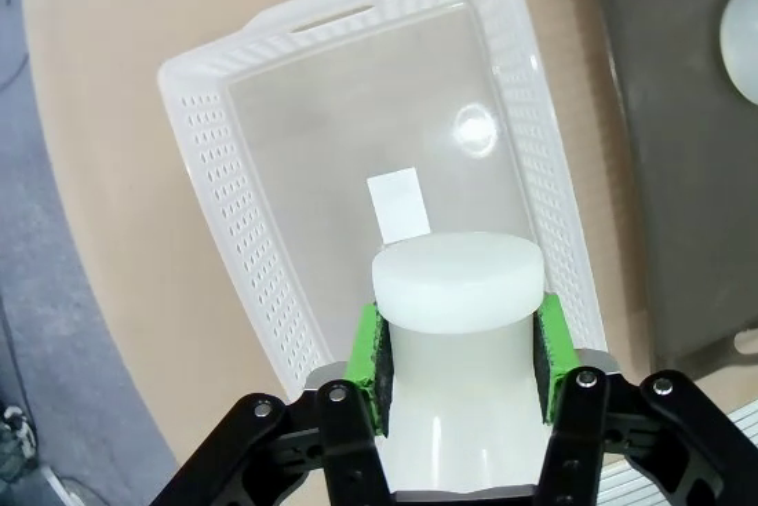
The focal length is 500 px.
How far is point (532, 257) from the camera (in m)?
0.14
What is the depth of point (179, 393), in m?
0.37
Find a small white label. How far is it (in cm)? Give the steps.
Position in the image: (400, 201)
Opposite edges: (375, 211), (422, 199)
Span in pixels = sqrt((422 - 375)^2 + (211 - 199)^2) = 49 px
Actual span: about 3.4 cm
Depth = focal length * actual span / span in pixels = 500 * 3.4 / 49 = 34.7 cm
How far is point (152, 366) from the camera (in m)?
0.36
